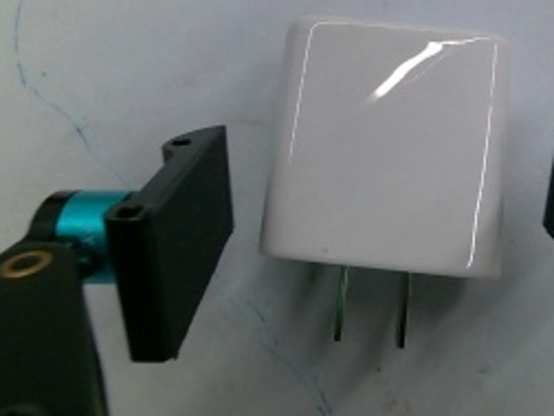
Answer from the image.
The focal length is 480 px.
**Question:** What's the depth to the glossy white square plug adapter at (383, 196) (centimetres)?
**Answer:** That's 9.3 cm.

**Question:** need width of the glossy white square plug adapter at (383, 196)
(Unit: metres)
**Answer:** 0.044 m or so.

